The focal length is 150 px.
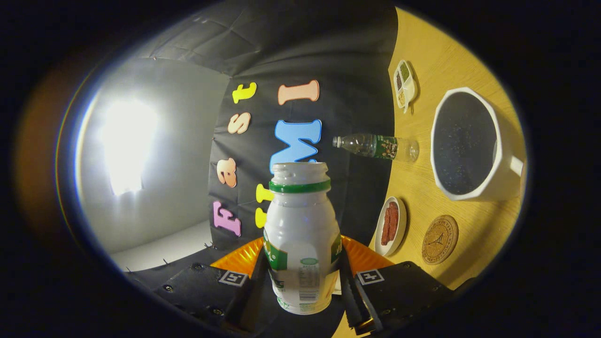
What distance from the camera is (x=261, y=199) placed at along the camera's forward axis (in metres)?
0.903

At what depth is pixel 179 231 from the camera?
134.4 centimetres

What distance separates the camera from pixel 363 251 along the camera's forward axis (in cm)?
9.8

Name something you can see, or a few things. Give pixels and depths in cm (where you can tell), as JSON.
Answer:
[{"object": "white cup", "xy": [469, 145]}, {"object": "divided white dish", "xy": [404, 84], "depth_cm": 29.6}, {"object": "clear plastic water bottle", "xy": [378, 146]}, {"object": "round cork coaster", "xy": [440, 239]}, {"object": "wooden table", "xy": [450, 42]}, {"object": "white juice bottle", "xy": [301, 234], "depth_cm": 8.6}]

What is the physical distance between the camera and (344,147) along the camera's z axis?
362 mm

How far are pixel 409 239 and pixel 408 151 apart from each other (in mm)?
226

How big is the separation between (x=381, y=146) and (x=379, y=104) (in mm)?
483

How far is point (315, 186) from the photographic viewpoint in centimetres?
9.0

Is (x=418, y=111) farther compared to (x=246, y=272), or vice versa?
(x=418, y=111)

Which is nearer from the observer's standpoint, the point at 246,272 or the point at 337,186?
the point at 246,272

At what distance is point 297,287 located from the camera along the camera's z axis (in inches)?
3.38

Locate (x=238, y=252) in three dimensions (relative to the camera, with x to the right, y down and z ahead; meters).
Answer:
(-0.051, 0.069, 0.097)

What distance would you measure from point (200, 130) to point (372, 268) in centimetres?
161.7

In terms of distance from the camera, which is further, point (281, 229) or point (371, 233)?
point (371, 233)

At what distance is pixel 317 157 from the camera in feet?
2.474

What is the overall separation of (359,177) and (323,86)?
59.4cm

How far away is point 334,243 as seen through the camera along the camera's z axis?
9.4 centimetres

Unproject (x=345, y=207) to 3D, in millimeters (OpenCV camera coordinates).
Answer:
(195, 176, 696)
